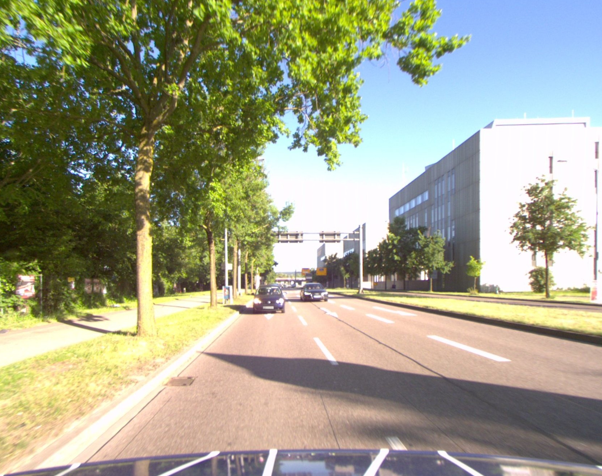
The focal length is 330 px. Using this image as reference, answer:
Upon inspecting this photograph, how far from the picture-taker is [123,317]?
13.6 meters

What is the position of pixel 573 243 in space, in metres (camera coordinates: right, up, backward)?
(20.49, -0.63, -27.00)

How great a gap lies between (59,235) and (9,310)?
4.40 m

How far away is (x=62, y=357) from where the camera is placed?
635cm

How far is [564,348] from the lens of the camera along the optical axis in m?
7.87

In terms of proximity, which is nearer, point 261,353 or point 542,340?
point 261,353

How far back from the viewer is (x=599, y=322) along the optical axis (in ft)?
34.9

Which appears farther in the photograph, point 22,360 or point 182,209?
point 182,209

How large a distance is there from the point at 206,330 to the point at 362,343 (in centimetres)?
484

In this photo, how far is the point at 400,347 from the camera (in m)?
8.09

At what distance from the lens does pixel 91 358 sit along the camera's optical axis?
6.29 metres

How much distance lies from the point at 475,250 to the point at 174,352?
5277 centimetres

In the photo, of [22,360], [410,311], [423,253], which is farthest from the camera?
[423,253]

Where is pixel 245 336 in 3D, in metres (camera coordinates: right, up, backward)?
(-1.81, -3.14, -10.04)

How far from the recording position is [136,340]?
782 cm

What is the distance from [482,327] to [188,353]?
31.3ft

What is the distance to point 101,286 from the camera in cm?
1940

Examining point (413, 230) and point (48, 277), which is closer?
point (48, 277)

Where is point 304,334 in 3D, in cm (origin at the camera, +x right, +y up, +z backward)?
(7, -311, -1030)

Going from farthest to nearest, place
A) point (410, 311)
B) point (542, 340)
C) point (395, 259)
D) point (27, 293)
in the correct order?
1. point (395, 259)
2. point (410, 311)
3. point (27, 293)
4. point (542, 340)

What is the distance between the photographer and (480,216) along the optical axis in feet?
166

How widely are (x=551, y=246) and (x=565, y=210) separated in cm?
294

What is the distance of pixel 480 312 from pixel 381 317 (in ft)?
12.5
